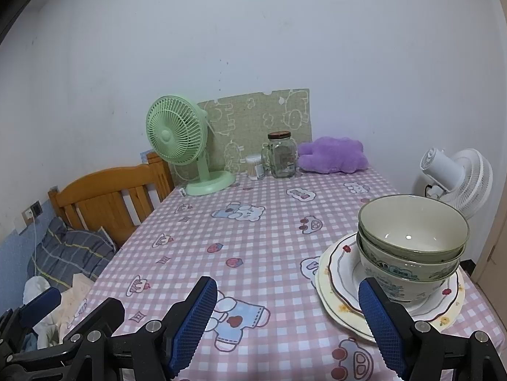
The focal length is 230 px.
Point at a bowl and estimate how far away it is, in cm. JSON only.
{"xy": [409, 226], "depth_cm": 25.4}
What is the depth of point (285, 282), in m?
0.331
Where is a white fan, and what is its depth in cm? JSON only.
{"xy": [462, 177], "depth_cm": 58.1}
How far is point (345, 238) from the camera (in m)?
0.323
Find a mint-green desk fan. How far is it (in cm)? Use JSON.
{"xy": [178, 126], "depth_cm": 50.6}
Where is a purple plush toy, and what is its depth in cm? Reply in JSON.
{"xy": [326, 154], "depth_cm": 68.2}
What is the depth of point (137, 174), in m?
0.764
